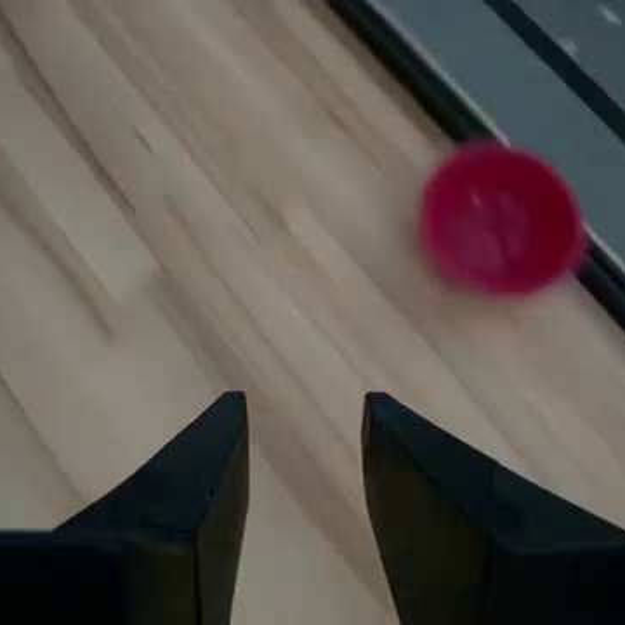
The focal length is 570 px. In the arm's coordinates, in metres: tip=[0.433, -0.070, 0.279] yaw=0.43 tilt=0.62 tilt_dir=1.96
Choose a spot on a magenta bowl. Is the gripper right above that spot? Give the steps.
Magenta bowl: pixel (502, 219)
Going straight down, the gripper lands at: (255, 449)
Gap right in the image: about 0.182 m
Gap up in the image: about 0.163 m
Image right, in the arm's axes = (cos(yaw), sin(yaw)) = (cos(0.43), sin(0.43)) = (0.909, 0.417)
Image up, in the arm's axes = (-sin(yaw), cos(yaw)) = (-0.417, 0.909)
Move = gap right * image right + gap up * image up = 0.182 * (0.909, 0.417) + 0.163 * (-0.417, 0.909) = (0.097, 0.224) m
Target = tip + move = (0.433, -0.070) + (0.097, 0.224) = (0.530, 0.154) m
Length of the move = sqrt(0.097^2 + 0.224^2) = 0.244 m
Lined up (within 0.02 m)? 0.244 >= 0.02, so no
